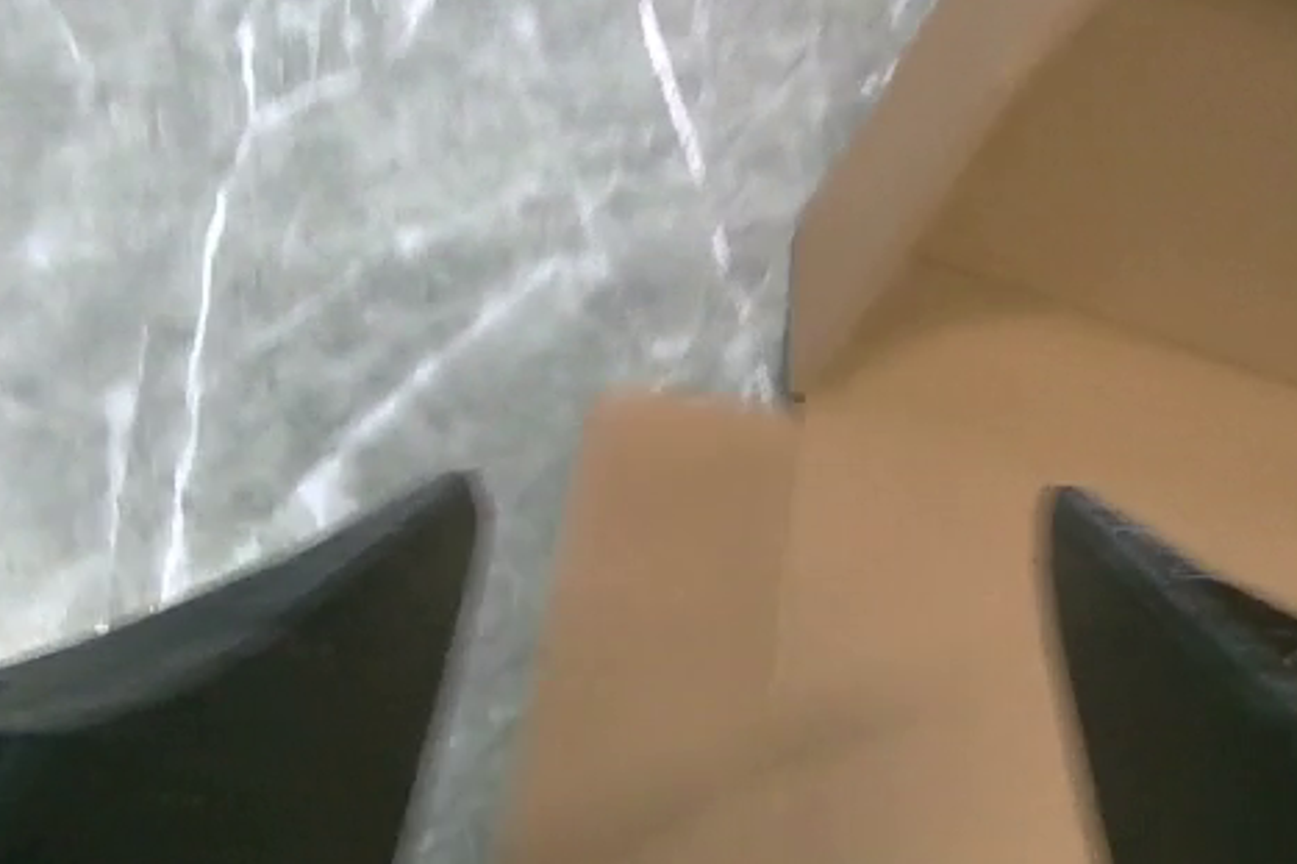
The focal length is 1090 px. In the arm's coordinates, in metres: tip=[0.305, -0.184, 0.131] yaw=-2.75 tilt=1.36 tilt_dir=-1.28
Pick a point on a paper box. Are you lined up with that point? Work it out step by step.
Paper box: pixel (1223, 176)
Where the gripper would land, going straight down: (559, 654)
Offset right in the picture ~ 0.143 m
Offset up in the picture ~ 0.123 m
Picture right, in the arm's axes = (cos(yaw), sin(yaw)) = (cos(-2.75), sin(-2.75)) = (-0.924, -0.382)
Picture up, in the arm's axes = (-sin(yaw), cos(yaw)) = (0.382, -0.924)
Move = offset right * picture right + offset up * picture up = 0.143 * (-0.924, -0.382) + 0.123 * (0.382, -0.924) = (-0.085, -0.168) m
Target = tip + move = (0.305, -0.184) + (-0.085, -0.168) = (0.220, -0.352) m
Distance to move = sqrt((-0.085)**2 + (-0.168)**2) = 0.188 m
Lined up (within 0.02 m)? 0.188 >= 0.02, so no
